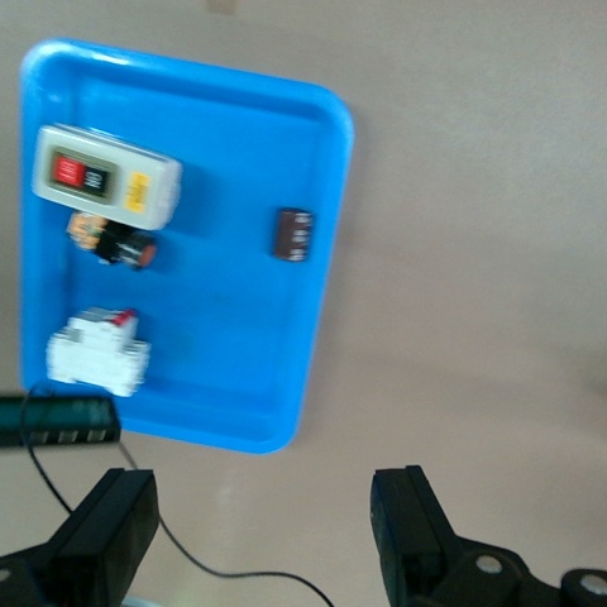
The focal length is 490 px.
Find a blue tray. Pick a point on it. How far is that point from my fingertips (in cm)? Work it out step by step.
Where the fingertips would meet: at (265, 494), depth ~ 16.4 cm
Blue tray: at (229, 312), depth ~ 46.1 cm
Forward = object depth - fingertip depth = 46.1 - 16.4 = 29.7 cm
Right of the fingertips ~ -5.2 cm
Down from the fingertips ~ -5.9 cm
Distance = sqrt(forward**2 + right**2 + down**2) = sqrt(29.7**2 + (-5.2)**2 + (-5.9)**2) = 30.7 cm
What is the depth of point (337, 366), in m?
0.474
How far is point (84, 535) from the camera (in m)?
0.122
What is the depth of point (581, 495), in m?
0.506
